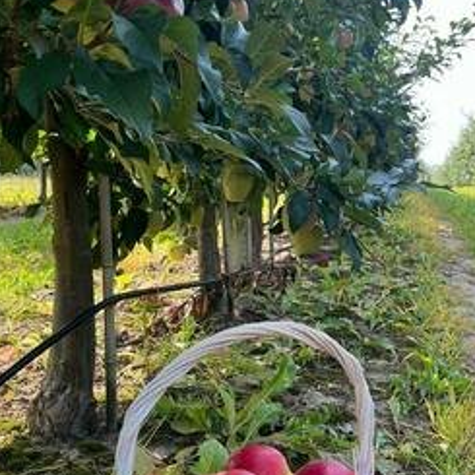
farther from camera: the tree trunk at (72, 299) or the basket handle at (220, 348)?
=> The tree trunk
Quick check: how far is the basket handle at (220, 348) from the tree trunk at (72, 299)?
=> Approximately 2.1ft
